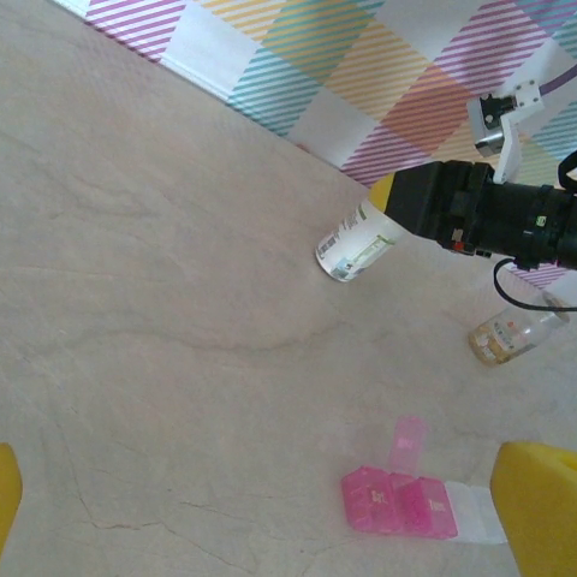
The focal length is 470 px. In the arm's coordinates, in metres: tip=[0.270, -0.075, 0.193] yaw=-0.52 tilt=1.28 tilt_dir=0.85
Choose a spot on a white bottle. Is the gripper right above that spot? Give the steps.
White bottle: pixel (354, 247)
Where the gripper would land: below the picture
Gap right in the picture ≈ 0.189 m
Gap up in the picture ≈ 0.295 m
Picture right, in the arm's axes = (cos(yaw), sin(yaw)) = (cos(-0.52), sin(-0.52)) = (0.868, -0.497)
Picture up, in the arm's axes = (-sin(yaw), cos(yaw)) = (0.497, 0.868)
Move = gap right × picture right + gap up × picture up = 0.189 × (0.868, -0.497) + 0.295 × (0.497, 0.868) = (0.311, 0.162) m
Goal = tip + move = (0.270, -0.075) + (0.311, 0.162) = (0.581, 0.087) m
Distance to move = √(0.311² + 0.162²) = 0.351 m
Lined up (within 0.02 m)? 0.351 ≥ 0.02, so no
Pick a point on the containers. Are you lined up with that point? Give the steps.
Containers: pixel (399, 506)
Where the gripper would land: below the picture
Gap right in the picture ≈ 0.221 m
Gap up in the picture ≈ 0.078 m
Picture right, in the arm's axes = (cos(yaw), sin(yaw)) = (cos(-0.52), sin(-0.52)) = (0.868, -0.497)
Picture up, in the arm's axes = (-sin(yaw), cos(yaw)) = (0.497, 0.868)
Move = gap right × picture right + gap up × picture up = 0.221 × (0.868, -0.497) + 0.078 × (0.497, 0.868) = (0.231, -0.042) m
Goal = tip + move = (0.270, -0.075) + (0.231, -0.042) = (0.501, -0.117) m
Distance to move = √(0.231² + (-0.042)²) = 0.235 m
Lined up (within 0.02 m)? 0.235 ≥ 0.02, so no
